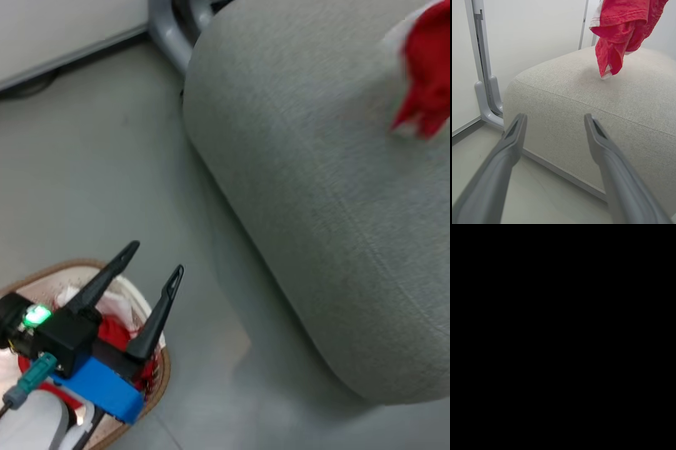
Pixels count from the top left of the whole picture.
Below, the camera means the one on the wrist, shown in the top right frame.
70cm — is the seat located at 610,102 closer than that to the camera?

Yes

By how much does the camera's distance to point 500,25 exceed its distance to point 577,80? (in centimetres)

20.2

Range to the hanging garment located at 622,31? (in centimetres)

30.3

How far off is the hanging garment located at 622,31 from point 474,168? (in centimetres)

63.3

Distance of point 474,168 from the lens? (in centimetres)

54.9

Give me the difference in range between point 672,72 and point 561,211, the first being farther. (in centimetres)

10.7

